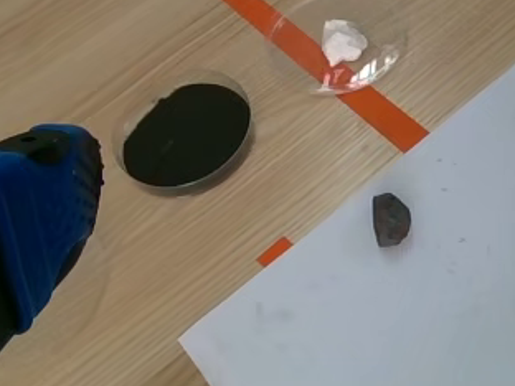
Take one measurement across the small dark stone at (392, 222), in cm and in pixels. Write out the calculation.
Physical size ~ 2.6 cm
Edge pixels: (392, 195), (392, 246)
Size in pixels = 246 - 195 = 51 px
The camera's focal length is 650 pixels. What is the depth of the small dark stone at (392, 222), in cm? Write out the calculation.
Depth = focal length * physical size / size in pixels = 650 * 2.6 / 51 = 33.1 cm
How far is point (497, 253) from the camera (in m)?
0.327
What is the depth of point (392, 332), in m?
0.316
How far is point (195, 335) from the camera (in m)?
0.337
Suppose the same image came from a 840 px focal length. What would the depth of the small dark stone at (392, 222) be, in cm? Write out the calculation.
Depth = focal length * physical size / size in pixels = 840 * 2.6 / 51 = 42.8 cm
